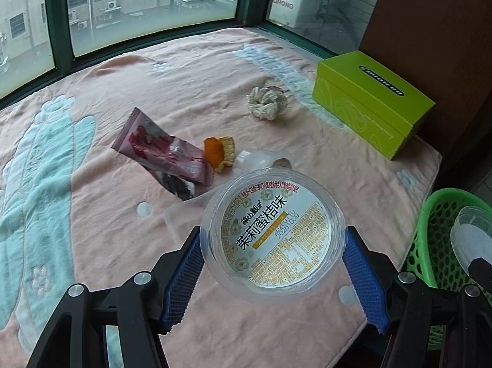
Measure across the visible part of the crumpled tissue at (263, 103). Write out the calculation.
Real size ≈ 6.6 cm
Opposite edges: (248, 104), (287, 102)
Size in pixels = √((287 − 248)² + (104 − 102)²) = 39 px
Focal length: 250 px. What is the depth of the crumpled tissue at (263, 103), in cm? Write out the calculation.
Distance from the camera = focal length × real size / size in pixels = 250 × 6.6 / 39 = 42.3 cm
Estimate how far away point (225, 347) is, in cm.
18.0
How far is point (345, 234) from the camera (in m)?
0.110
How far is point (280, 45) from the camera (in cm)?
66.1
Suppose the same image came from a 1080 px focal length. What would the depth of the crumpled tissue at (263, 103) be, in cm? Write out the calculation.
Distance from the camera = focal length × real size / size in pixels = 1080 × 6.6 / 39 = 182.8 cm
